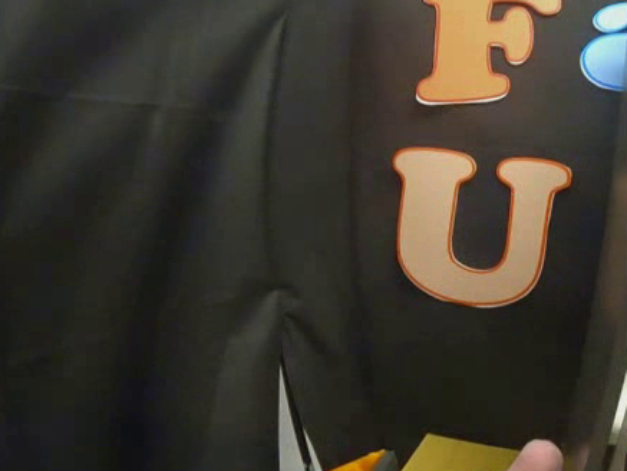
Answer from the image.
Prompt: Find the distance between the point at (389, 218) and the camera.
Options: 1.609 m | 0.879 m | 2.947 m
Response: 0.879 m

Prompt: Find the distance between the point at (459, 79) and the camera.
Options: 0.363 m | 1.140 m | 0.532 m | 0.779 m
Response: 0.779 m

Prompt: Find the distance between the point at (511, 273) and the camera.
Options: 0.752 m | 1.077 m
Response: 0.752 m

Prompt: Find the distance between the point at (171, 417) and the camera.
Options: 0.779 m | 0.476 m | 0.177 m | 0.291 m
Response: 0.779 m

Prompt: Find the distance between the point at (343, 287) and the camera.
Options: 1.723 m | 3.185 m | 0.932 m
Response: 0.932 m

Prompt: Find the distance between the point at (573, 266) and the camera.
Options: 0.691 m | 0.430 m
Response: 0.691 m

